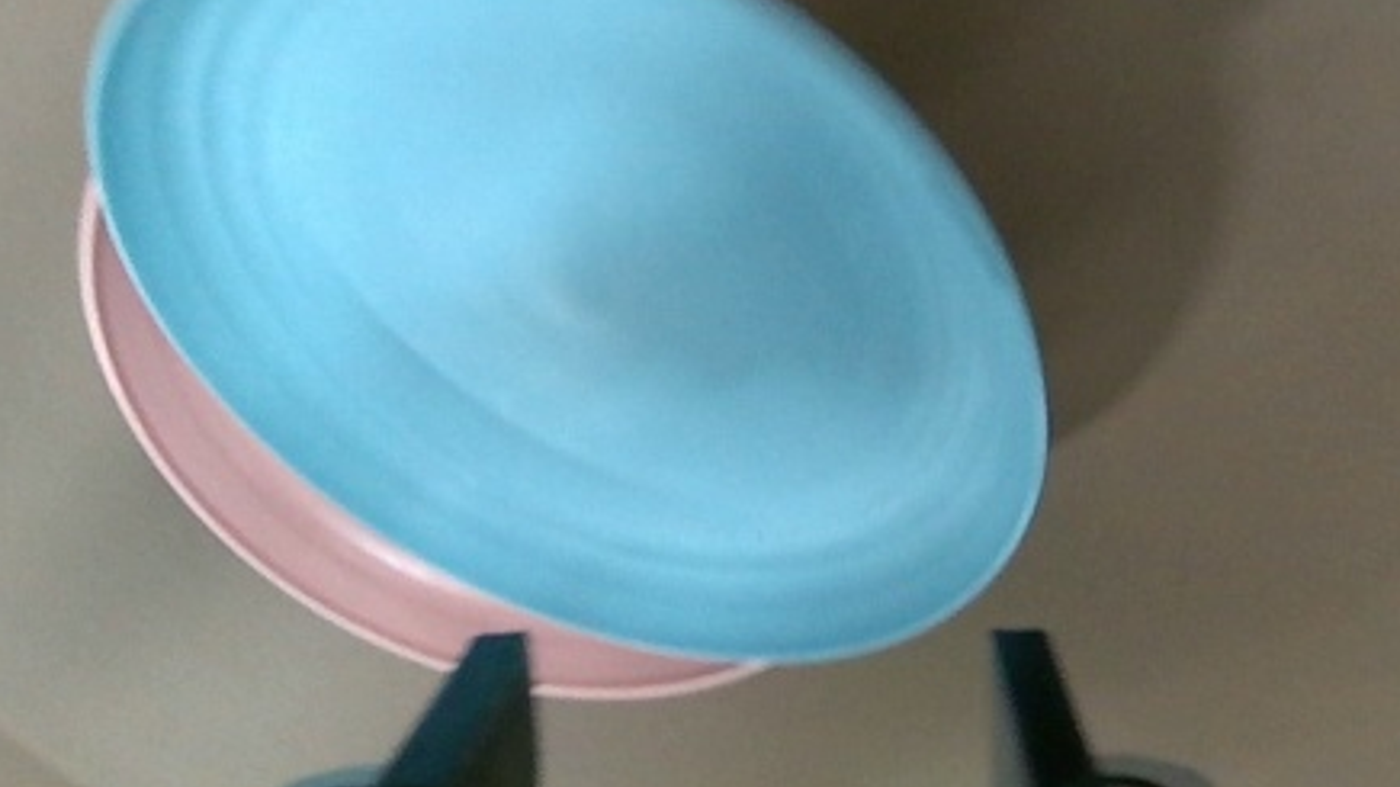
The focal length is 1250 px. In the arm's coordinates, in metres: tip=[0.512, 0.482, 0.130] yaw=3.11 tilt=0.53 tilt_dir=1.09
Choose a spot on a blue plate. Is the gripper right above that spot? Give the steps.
Blue plate: at (534, 229)
Going straight down, the gripper lands at: (914, 240)
Error right in the picture ≈ -0.084 m
Error up in the picture ≈ -0.009 m
Picture right, in the arm's axes = (cos(yaw), sin(yaw)) = (cos(3.11), sin(3.11)) = (-1.000, 0.032)
Picture up, in the arm's axes = (-sin(yaw), cos(yaw)) = (-0.032, -1.000)
Move = error right × picture right + error up × picture up = -0.084 × (-1.000, 0.032) + (-0.009) × (-0.032, -1.000) = (0.084, 0.006) m
Target = tip + move = (0.512, 0.482) + (0.084, 0.006) = (0.596, 0.488) m
Distance to move = √(0.084² + 0.006²) = 0.084 m
Lined up (within 0.02 m)? 0.084 ≥ 0.02, so no
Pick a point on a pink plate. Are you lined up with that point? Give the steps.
Pink plate: at (277, 525)
Going straight down, the gripper lands at: (914, 240)
Error right in the picture ≈ -0.173 m
Error up in the picture ≈ -0.114 m
Picture right, in the arm's axes = (cos(yaw), sin(yaw)) = (cos(3.11), sin(3.11)) = (-1.000, 0.032)
Picture up, in the arm's axes = (-sin(yaw), cos(yaw)) = (-0.032, -1.000)
Move = error right × picture right + error up × picture up = -0.173 × (-1.000, 0.032) + (-0.114) × (-0.032, -1.000) = (0.177, 0.108) m
Target = tip + move = (0.512, 0.482) + (0.177, 0.108) = (0.689, 0.590) m
Distance to move = √(0.177² + 0.108²) = 0.207 m
Lined up (within 0.02 m)? 0.207 ≥ 0.02, so no
